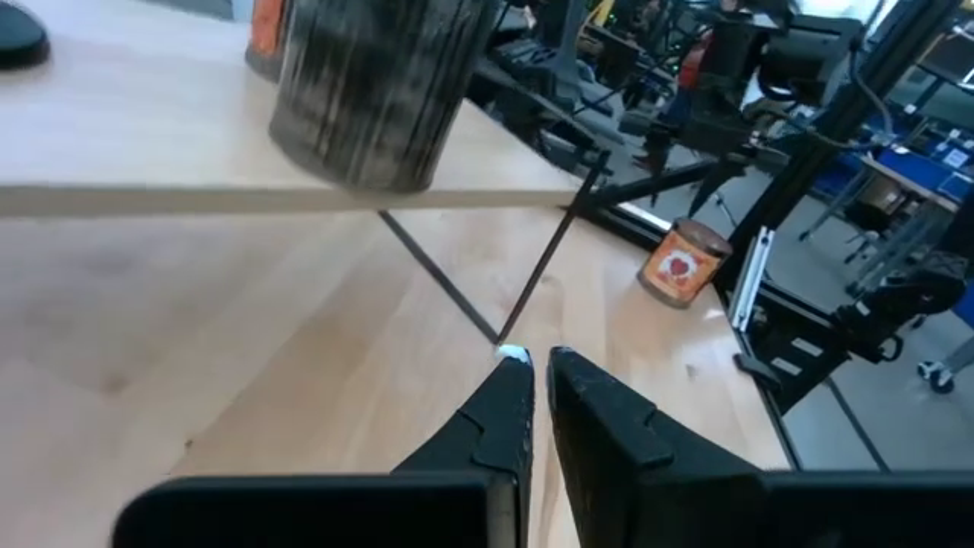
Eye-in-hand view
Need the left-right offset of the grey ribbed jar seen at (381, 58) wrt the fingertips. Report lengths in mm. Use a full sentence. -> The arm's lateral step to align the jaws with the grey ribbed jar seen at (381, 58) is 51 millimeters to the left.
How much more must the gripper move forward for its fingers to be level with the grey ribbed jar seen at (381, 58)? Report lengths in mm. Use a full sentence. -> Along the gripper's pointing direction, the grey ribbed jar seen at (381, 58) lies ahead of the fingertips by 102 millimeters.
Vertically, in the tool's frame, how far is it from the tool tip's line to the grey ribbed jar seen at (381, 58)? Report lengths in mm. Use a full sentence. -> In the gripper's frame, the grey ribbed jar seen at (381, 58) sits relative to its pointing line, up or down, at 70 millimeters up.
